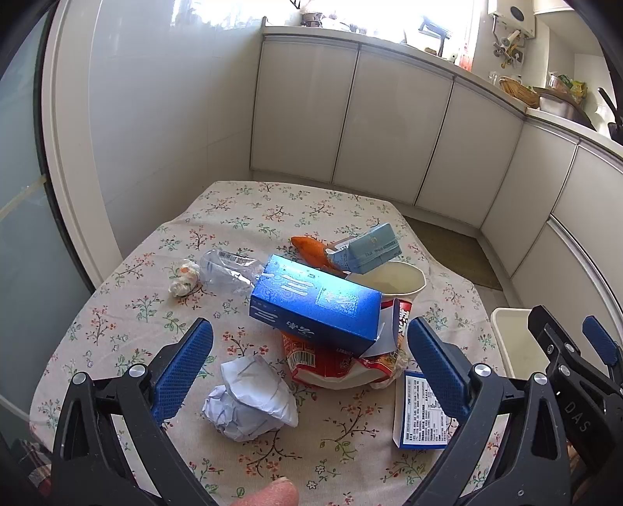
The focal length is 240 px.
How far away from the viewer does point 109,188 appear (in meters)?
0.34

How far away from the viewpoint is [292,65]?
0.75 m

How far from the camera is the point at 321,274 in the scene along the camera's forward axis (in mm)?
210

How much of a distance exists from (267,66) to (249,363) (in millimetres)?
1056

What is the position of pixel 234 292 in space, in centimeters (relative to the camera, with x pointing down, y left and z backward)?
(4.9, 9.9, -29.8)

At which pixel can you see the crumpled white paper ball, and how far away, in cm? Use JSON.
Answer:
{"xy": [251, 401], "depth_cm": 14.6}

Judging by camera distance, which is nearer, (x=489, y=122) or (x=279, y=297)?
(x=279, y=297)

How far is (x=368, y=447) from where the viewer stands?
0.17 m

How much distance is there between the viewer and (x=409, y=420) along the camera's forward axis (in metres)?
0.18

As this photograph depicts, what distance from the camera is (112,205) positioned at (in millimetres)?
365

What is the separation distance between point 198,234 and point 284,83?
0.80 m

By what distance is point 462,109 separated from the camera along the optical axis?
2.322 feet

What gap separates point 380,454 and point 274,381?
132 millimetres

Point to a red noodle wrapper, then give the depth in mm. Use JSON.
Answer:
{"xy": [331, 362], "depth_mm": 207}

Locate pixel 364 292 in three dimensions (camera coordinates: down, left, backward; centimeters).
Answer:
(3.3, -4.6, -20.4)

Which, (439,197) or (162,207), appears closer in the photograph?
(162,207)

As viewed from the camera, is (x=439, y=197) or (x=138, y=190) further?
(x=439, y=197)

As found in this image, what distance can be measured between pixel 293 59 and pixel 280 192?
0.69 metres

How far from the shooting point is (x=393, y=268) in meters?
0.25
